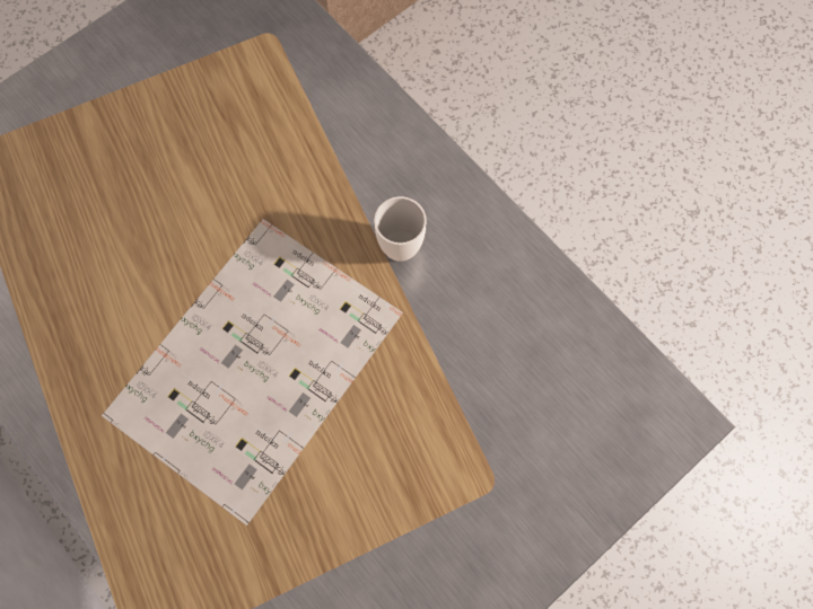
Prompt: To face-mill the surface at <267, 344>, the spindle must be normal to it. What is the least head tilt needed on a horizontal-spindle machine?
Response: 90°.

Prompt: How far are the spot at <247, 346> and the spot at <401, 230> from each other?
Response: 9.1 in.

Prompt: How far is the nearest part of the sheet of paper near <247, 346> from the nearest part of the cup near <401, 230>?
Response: 1.8 in.

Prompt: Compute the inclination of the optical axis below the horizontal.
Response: 72°.

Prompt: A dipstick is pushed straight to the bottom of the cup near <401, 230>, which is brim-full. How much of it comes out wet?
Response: 2.9 in.

